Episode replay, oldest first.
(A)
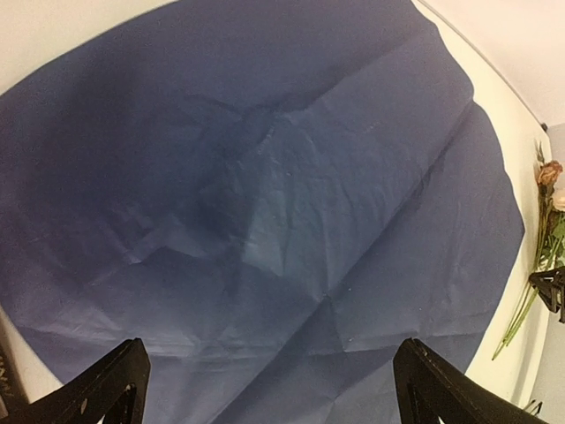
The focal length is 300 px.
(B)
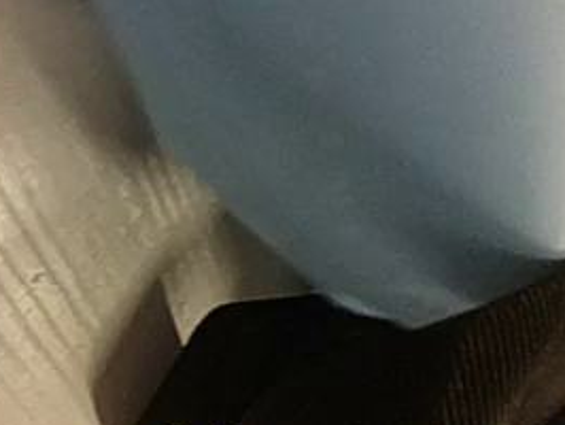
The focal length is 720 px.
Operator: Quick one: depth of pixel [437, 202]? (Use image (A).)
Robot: approx. 30.0 cm
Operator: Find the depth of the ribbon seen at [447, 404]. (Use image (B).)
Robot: approx. 10.1 cm
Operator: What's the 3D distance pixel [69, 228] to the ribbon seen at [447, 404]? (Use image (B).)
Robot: approx. 7.4 cm
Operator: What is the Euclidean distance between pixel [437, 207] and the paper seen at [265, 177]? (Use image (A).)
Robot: approx. 20.4 cm
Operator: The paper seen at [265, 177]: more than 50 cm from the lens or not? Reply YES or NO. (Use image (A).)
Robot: NO
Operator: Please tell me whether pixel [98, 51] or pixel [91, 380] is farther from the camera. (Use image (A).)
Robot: pixel [98, 51]
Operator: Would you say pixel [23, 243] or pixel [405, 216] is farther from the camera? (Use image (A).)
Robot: pixel [405, 216]
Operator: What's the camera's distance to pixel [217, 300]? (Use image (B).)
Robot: approx. 16.2 cm
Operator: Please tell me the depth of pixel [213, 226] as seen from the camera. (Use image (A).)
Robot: approx. 20.1 cm
